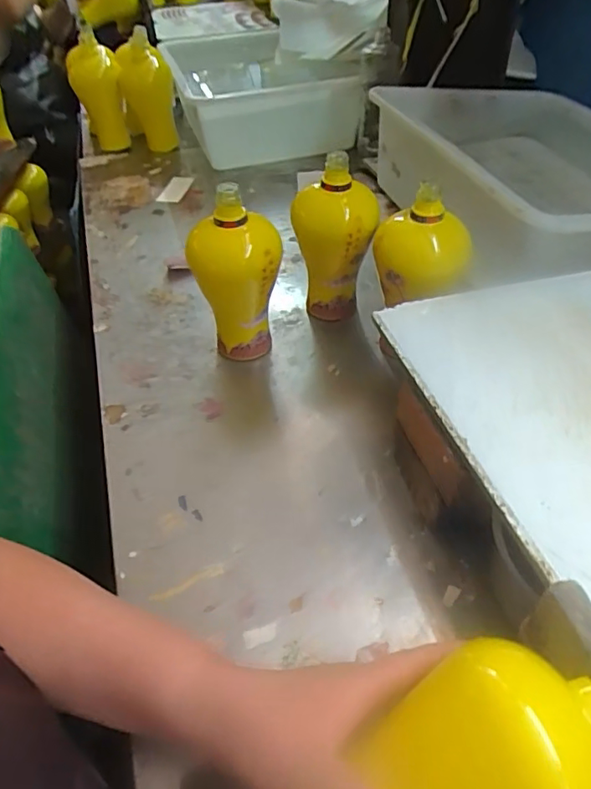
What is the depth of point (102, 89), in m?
0.978
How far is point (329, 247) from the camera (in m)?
0.645
